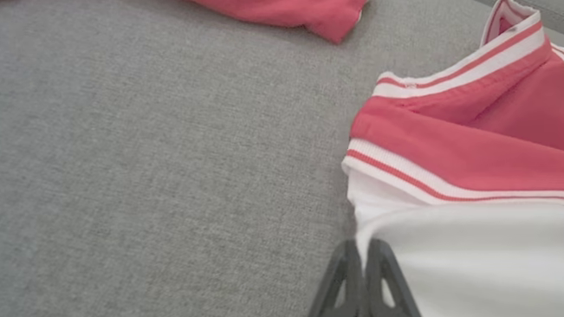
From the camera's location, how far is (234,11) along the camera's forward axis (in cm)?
25.7

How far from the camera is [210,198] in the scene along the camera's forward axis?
17.6 cm

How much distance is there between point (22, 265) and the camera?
0.502 ft

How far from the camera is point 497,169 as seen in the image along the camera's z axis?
0.173 metres

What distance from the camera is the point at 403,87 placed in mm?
206

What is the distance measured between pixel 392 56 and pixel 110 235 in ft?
0.612

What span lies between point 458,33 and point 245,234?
23.4 cm

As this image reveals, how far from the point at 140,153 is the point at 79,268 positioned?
0.053 m

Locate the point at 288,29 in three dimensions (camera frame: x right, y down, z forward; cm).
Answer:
(0.5, -7.5, 26.4)

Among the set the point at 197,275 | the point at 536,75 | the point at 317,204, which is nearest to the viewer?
the point at 197,275

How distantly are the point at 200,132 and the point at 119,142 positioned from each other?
32 millimetres

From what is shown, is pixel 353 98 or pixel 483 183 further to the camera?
pixel 353 98

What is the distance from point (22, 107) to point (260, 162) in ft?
0.328

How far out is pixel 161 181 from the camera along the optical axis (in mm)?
180

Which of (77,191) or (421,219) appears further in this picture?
(77,191)

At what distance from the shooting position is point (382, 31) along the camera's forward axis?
28.2 cm

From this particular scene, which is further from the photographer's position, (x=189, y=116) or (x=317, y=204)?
(x=189, y=116)

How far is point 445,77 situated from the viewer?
0.205 metres

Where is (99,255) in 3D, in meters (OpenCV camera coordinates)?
(-0.063, 0.034, 0.157)

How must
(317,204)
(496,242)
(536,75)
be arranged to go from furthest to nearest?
(536,75)
(317,204)
(496,242)

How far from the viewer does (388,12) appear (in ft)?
1.002

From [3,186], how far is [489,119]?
210mm

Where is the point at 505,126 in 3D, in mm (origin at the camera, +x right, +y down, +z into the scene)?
(112, -18, 202)
